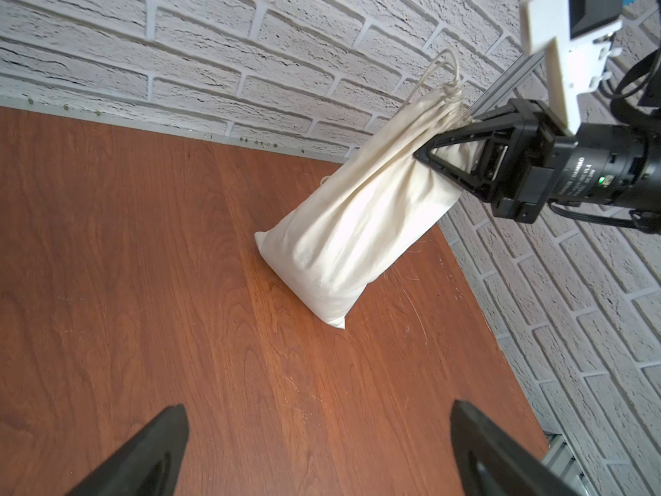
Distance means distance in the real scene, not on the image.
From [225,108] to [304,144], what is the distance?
190 millimetres

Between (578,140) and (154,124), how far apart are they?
0.563 metres

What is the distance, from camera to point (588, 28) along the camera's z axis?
7.21 inches

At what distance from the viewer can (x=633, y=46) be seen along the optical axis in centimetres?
54.0

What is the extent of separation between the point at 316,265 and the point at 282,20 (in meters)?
0.354

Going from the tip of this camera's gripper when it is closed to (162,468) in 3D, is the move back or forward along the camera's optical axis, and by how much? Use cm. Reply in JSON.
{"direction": "back", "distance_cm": 1.8}

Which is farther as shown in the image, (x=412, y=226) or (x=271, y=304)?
(x=271, y=304)

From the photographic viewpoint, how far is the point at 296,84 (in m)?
0.516

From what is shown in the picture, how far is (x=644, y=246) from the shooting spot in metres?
0.530

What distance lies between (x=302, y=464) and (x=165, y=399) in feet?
0.593

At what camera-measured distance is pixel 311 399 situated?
38.2cm

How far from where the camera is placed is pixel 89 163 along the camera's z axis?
372 mm

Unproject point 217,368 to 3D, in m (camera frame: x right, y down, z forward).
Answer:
(-0.141, 0.141, 0.339)

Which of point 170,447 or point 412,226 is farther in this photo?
point 412,226

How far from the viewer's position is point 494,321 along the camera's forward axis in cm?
73.2

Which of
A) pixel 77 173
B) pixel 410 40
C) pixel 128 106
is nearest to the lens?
pixel 77 173

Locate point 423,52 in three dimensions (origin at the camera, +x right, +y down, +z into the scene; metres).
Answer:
(0.180, -0.355, 0.560)

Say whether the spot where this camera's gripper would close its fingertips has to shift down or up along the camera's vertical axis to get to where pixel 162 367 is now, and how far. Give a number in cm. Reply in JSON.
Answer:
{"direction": "down", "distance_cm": 7.5}

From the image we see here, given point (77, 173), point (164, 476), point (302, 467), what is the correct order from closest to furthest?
point (164, 476), point (302, 467), point (77, 173)

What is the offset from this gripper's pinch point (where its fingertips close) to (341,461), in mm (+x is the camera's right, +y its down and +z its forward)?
(18, 213, 270)

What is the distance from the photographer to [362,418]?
16.10 inches

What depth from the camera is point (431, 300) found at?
62.0cm

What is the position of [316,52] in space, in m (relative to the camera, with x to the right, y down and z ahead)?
(-0.025, -0.311, 0.482)

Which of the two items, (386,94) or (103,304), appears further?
(386,94)

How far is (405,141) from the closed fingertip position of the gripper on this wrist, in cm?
22.7

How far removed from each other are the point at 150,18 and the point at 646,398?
1.000 meters

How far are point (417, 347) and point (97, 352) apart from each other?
48.9 cm
